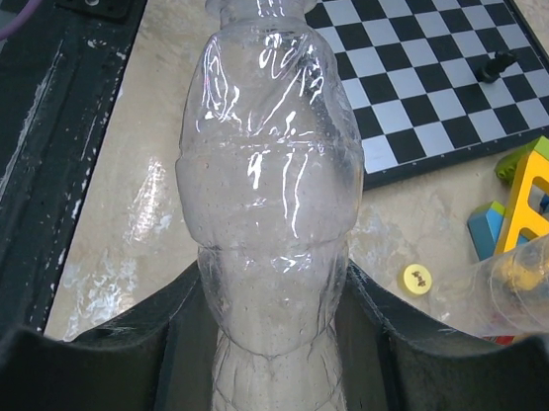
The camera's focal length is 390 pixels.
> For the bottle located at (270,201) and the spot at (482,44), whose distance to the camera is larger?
The spot at (482,44), by depth.
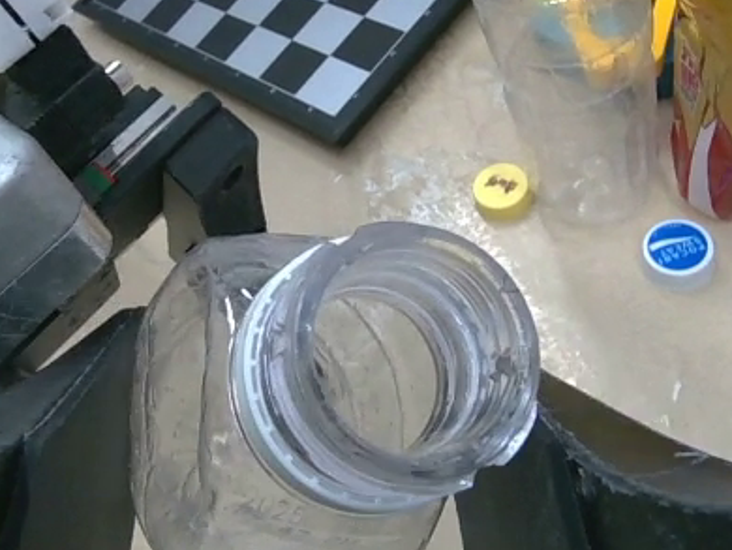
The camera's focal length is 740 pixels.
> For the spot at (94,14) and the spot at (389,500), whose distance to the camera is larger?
The spot at (94,14), by depth.
